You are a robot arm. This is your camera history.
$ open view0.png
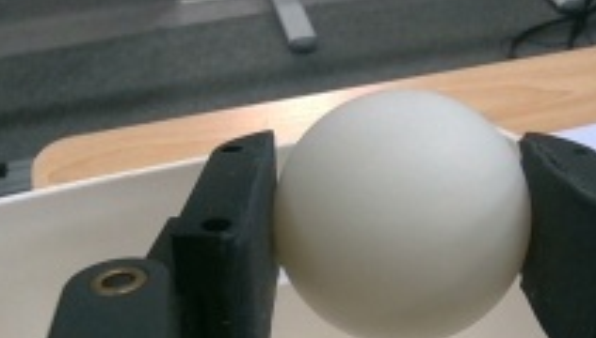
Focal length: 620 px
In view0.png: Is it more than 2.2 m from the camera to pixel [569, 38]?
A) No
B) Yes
A)
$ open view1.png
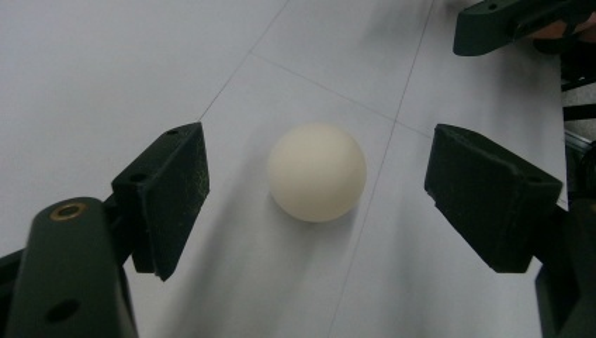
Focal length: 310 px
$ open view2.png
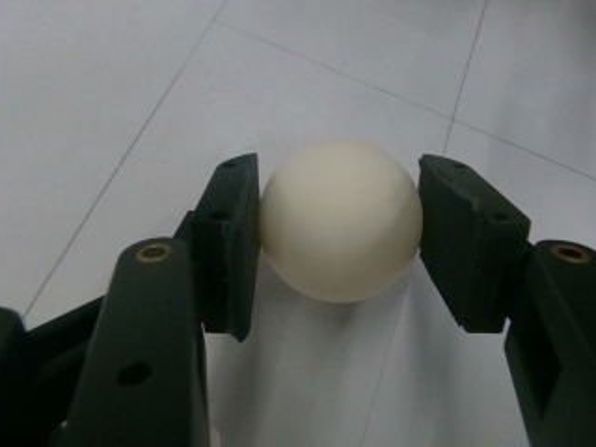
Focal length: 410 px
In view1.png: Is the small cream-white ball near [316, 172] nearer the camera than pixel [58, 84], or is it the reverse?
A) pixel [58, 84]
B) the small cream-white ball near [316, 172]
B)
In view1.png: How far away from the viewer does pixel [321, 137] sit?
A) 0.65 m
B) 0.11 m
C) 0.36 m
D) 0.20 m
B)
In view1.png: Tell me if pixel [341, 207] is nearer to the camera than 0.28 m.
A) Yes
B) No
A)
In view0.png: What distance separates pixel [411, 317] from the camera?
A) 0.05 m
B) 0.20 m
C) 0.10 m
C)
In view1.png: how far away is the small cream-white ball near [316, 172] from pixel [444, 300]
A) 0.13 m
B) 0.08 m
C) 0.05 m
B)
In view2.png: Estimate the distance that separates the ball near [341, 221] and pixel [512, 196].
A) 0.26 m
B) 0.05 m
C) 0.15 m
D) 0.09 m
D)
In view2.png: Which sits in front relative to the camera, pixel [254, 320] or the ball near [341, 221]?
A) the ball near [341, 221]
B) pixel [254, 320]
A)
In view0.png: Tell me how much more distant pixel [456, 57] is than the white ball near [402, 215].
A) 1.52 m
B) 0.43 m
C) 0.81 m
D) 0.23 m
A)
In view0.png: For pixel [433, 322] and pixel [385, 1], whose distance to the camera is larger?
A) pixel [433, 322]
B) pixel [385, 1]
B)
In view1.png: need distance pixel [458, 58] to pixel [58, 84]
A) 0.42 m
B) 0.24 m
B)
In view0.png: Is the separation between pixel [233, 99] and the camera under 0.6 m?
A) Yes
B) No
B)
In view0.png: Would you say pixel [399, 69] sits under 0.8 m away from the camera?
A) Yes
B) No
B)
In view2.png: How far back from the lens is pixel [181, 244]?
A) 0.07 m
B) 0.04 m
A)
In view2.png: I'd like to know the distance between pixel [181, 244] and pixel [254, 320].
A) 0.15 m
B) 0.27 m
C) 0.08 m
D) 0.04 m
D)
